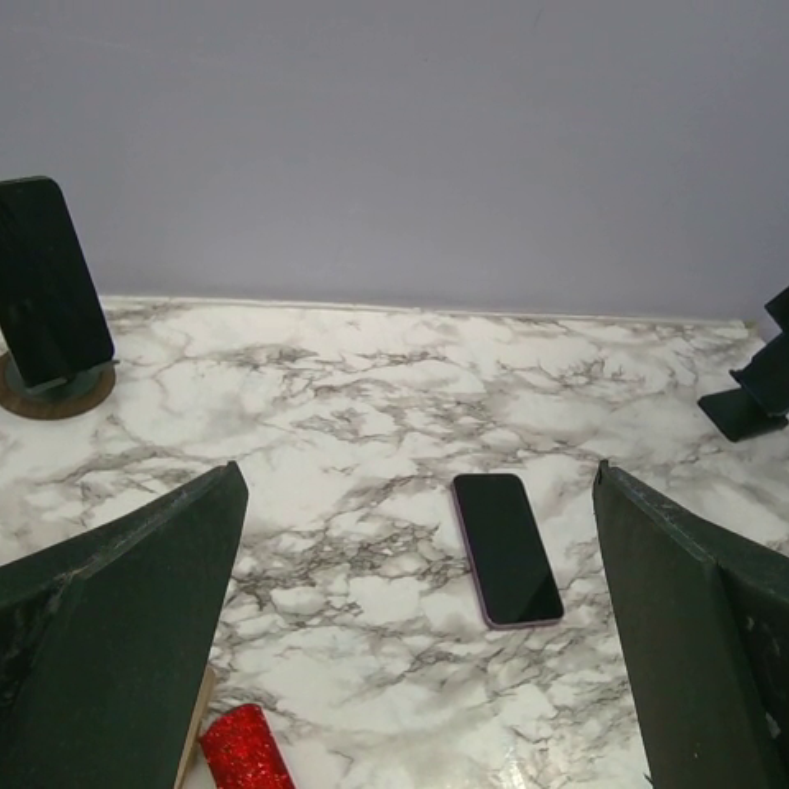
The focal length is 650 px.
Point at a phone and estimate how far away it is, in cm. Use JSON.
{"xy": [518, 595], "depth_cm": 52.9}
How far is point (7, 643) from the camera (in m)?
0.07
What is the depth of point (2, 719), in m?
0.07
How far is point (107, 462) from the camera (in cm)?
51.3
